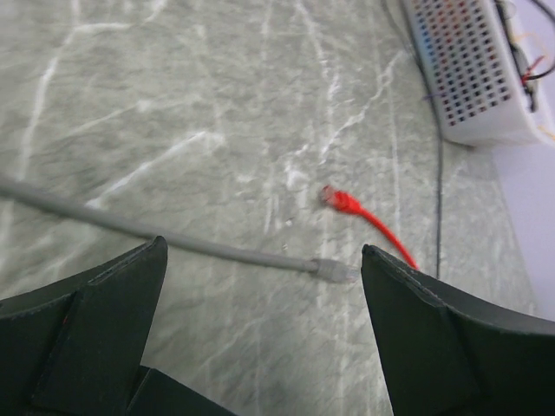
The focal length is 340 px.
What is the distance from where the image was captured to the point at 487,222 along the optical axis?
1.725ft

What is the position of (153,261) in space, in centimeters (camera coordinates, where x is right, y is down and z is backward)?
(-4.9, 2.0, -13.5)

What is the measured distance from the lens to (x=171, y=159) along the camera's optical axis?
179mm

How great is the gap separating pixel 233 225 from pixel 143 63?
10.1 centimetres

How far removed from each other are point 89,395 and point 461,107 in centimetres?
48.9

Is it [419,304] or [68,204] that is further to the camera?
[68,204]

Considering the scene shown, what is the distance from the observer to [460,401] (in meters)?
0.071

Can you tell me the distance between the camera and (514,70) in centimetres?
38.0

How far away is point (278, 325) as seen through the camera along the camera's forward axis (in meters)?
0.199

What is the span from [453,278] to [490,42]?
283 millimetres

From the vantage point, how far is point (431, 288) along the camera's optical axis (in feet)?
0.310

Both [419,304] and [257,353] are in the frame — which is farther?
[257,353]

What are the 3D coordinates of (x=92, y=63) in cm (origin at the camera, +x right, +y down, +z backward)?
(-8.9, -7.1, -16.2)

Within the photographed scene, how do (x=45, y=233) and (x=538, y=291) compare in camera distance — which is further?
(x=538, y=291)

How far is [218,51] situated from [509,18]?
38.4 centimetres

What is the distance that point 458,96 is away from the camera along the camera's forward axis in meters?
0.440

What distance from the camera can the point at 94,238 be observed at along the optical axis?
144 millimetres
